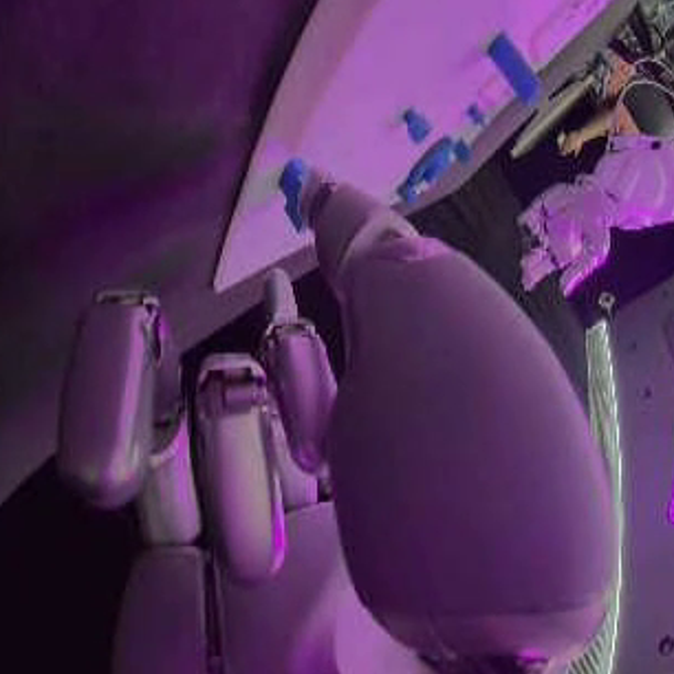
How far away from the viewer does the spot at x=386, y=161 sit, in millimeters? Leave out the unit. 216
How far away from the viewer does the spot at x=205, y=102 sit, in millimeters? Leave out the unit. 88
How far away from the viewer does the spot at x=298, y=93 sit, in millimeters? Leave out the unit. 102
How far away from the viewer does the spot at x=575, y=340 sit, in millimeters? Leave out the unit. 1934
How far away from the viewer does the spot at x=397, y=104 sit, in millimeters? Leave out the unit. 140
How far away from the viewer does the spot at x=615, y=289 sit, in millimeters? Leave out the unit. 1986
